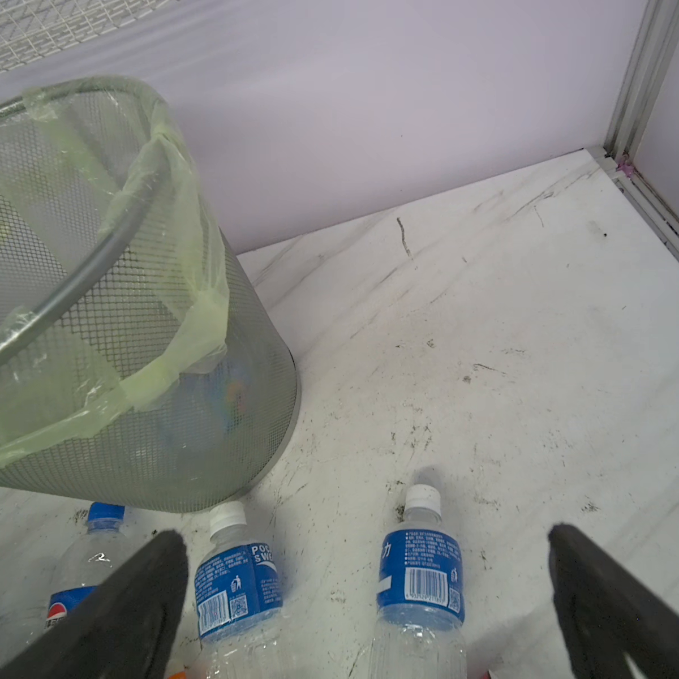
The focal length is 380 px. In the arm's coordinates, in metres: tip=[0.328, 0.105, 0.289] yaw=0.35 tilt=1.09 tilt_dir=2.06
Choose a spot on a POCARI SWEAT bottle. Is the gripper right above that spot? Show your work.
POCARI SWEAT bottle: at (419, 592)
Spot straight below the gripper: (436, 585)
Offset right in the image ≈ -0.012 m
Offset up in the image ≈ -0.003 m
Image right, in the arm's axes = (cos(yaw), sin(yaw)) = (cos(0.35), sin(0.35)) = (0.939, 0.343)
Image up, in the arm's axes = (-sin(yaw), cos(yaw)) = (-0.343, 0.939)
Move = offset right · image right + offset up · image up = -0.012 · (0.939, 0.343) + (-0.003) · (-0.343, 0.939) = (-0.010, -0.007) m
Target = tip + move = (0.328, 0.105) + (-0.010, -0.007) = (0.318, 0.098) m
Length of the move = √((-0.010)² + (-0.007)²) = 0.012 m
Lined up (within 0.02 m)? 0.012 < 0.02, so yes
